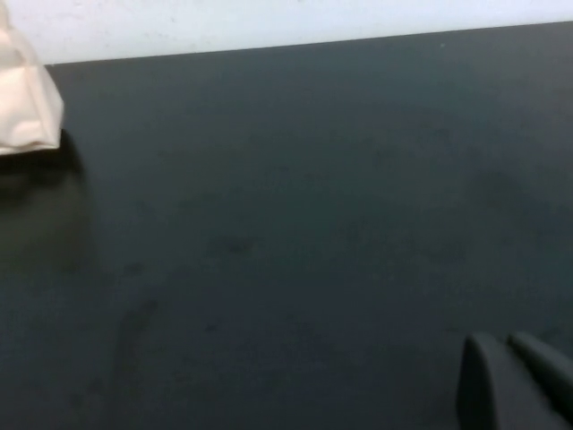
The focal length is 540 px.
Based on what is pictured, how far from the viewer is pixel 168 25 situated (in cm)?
52.2

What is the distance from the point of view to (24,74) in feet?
1.223

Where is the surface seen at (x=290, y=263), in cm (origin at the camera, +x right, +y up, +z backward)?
(0.7, -2.5, -31.0)

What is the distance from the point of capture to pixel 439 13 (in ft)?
1.730

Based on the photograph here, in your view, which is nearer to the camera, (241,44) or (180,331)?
(180,331)

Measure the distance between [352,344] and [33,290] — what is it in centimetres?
17.5

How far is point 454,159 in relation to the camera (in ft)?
1.248

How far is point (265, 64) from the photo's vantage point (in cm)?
49.3

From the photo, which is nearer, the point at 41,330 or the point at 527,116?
the point at 41,330

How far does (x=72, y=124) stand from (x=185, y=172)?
0.113m

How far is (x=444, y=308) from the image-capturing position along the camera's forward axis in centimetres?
28.4

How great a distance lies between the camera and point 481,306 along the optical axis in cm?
28.4

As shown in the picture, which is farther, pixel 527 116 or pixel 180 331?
pixel 527 116

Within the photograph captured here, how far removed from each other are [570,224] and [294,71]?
26.4 centimetres

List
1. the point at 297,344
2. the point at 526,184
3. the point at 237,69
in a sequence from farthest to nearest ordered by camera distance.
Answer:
the point at 237,69 > the point at 526,184 > the point at 297,344

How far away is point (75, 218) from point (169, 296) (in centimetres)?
9.3

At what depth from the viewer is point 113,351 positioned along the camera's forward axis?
26.8 centimetres

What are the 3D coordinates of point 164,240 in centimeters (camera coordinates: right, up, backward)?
(-6.9, -1.2, -32.5)

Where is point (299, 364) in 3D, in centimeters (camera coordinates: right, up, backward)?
(1.0, -6.9, -26.2)

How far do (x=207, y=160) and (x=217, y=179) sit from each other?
23mm

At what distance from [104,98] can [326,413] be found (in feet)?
1.065

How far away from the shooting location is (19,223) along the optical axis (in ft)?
1.106

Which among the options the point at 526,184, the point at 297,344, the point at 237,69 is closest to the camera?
the point at 297,344
